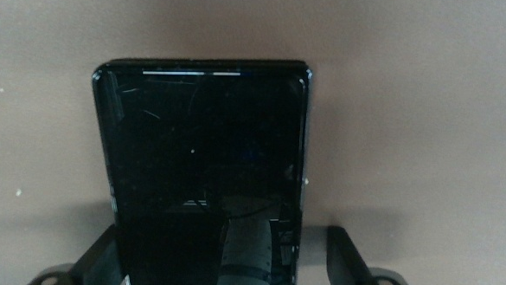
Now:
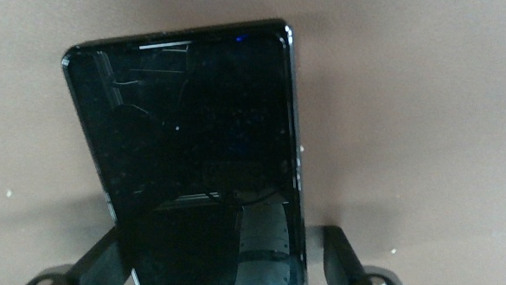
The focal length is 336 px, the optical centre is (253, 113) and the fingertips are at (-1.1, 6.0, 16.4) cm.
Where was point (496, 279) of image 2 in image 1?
out of view
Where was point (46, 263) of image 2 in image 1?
[43, 262]
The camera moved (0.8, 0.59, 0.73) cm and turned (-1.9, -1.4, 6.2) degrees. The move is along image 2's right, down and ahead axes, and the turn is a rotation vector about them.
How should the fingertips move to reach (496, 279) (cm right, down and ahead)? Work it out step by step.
Same point in image 1: out of view, so can't triangulate
Depth by eye ≈ 15.5 cm
Right of the camera ≈ 11.3 cm
Down from the camera ≈ 7.8 cm
From the fingertips = (right, down, depth) − fingertips = (11.3, 7.8, 15.5) − (-1.1, 6.0, 16.4) = (12.4, 1.8, -0.9) cm
Is that point where the fingertips would close? no
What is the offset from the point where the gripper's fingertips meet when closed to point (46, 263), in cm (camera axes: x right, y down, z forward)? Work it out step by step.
Same point in image 1: (43, 262)
Lens distortion: small
Corrected for the turn = (43, 262) rotated by (1.9, 1.4, -6.2) degrees = (73, 268)
Shift in x = 73 − 46 = 27 px
Pixels from centre = 73 − 253 = -180 px
Depth = (focal length × move right − pixels from centre × move ahead) / shift = (336 × 0.8 − (-180) × 0.73) / 27 = (268.8 − (-131.4)) / 27 = 400.2 / 27 = 14.8 cm
Right of the camera = (x − centre x) × depth / focal length = (46 − 253) × 14.8 / 336 = -9.1 cm
Down from the camera = (y − centre y) × depth / focal length = (263 − 113) × 14.8 / 336 = 6.6 cm
From the fingertips = (right, down, depth) − fingertips = (-9.1, 6.6, 14.8) − (-1.1, 6.0, 16.4) = (-8.0, 0.6, -1.6) cm
Is that point where the fingertips would close? no
